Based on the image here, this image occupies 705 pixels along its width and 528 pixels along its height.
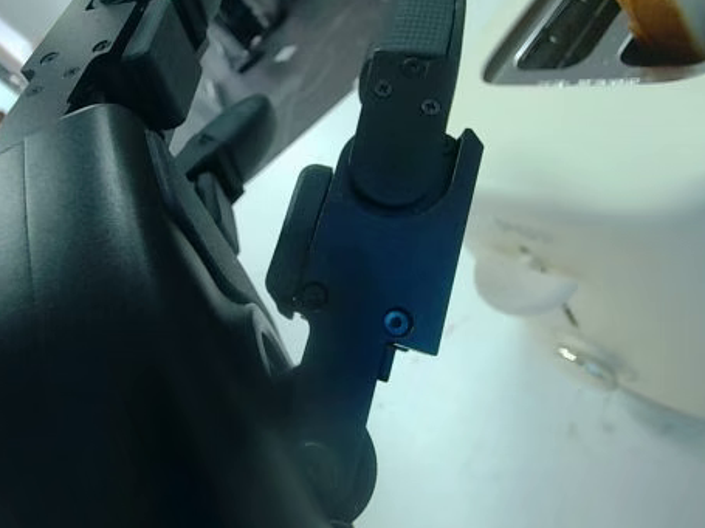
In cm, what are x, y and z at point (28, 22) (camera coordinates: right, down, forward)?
(-268.3, -200.7, 337.7)

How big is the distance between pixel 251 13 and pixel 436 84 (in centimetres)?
362.4

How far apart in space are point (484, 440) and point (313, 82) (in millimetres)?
2328

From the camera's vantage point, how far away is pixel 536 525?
244 mm

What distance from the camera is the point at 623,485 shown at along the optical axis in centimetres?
23.4

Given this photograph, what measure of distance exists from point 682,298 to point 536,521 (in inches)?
5.79

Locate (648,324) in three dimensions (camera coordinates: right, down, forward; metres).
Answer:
(0.100, 0.020, 0.174)

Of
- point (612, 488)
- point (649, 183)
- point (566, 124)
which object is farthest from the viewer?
point (612, 488)

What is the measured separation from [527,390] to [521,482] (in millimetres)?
47

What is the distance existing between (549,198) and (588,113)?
0.033 m

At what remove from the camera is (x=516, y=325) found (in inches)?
11.90

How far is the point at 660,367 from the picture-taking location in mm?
197

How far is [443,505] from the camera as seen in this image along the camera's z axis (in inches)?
10.70

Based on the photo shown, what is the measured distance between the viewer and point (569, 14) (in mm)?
208

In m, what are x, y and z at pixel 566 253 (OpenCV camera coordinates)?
(0.070, -0.004, 0.164)

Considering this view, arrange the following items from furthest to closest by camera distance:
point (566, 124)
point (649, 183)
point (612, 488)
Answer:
point (612, 488)
point (566, 124)
point (649, 183)

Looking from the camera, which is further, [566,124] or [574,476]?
[574,476]

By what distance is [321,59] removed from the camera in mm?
2454

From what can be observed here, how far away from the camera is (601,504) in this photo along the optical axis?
9.25 inches

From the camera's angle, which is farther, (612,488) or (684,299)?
(612,488)

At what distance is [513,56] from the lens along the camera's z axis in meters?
0.200

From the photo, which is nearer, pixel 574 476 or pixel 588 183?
pixel 588 183

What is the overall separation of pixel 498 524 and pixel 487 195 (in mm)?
179
